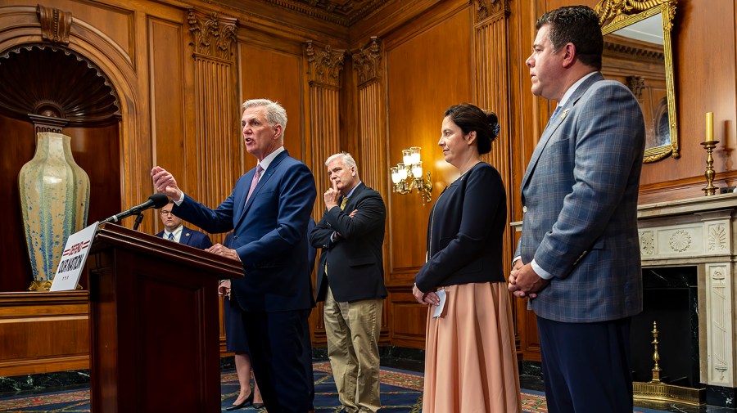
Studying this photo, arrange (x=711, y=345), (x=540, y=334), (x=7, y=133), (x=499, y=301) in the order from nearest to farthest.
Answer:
(x=540, y=334)
(x=499, y=301)
(x=711, y=345)
(x=7, y=133)

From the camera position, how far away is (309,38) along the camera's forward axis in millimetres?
7363

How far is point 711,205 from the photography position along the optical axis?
3.75 meters

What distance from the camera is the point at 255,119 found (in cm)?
248

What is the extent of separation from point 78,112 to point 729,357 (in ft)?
19.3

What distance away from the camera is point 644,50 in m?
4.49

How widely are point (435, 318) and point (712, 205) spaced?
243 centimetres

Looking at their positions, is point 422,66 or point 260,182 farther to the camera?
point 422,66

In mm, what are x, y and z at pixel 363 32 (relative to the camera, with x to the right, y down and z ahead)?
(-56, -2156, 7508)

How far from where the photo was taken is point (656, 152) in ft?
14.5

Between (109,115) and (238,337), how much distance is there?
3.33 meters

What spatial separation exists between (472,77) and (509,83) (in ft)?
1.63

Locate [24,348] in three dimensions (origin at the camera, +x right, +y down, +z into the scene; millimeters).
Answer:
(-2912, 1205, 5137)

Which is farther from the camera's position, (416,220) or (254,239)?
(416,220)

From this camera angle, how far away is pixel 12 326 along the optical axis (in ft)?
16.8

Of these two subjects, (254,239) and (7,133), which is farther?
(7,133)

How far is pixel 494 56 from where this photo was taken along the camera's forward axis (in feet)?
18.9

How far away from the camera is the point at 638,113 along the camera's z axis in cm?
149

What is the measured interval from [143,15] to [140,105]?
3.06 ft

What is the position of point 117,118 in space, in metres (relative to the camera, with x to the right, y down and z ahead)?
(-2.49, -0.87, 6.03)

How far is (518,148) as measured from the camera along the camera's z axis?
5551 mm

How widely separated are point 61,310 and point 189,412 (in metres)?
4.20

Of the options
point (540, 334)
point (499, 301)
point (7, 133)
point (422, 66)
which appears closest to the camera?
point (540, 334)
